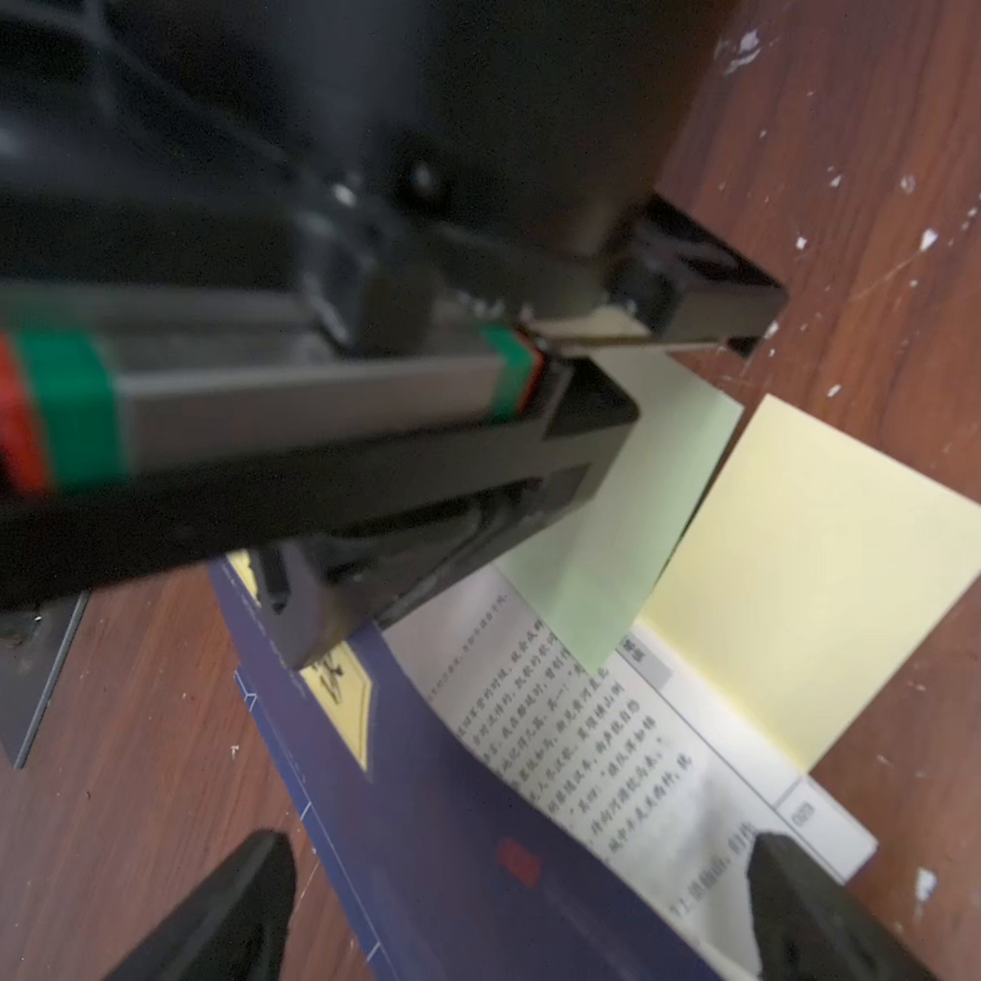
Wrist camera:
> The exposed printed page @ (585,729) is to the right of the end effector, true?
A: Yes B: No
A
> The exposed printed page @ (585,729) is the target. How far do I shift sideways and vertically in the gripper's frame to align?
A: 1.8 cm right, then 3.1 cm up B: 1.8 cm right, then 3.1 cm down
B
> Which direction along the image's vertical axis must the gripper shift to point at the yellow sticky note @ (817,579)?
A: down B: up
B
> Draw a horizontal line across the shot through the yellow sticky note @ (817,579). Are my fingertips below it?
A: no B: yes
B
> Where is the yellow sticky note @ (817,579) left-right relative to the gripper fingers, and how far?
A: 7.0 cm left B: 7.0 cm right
B
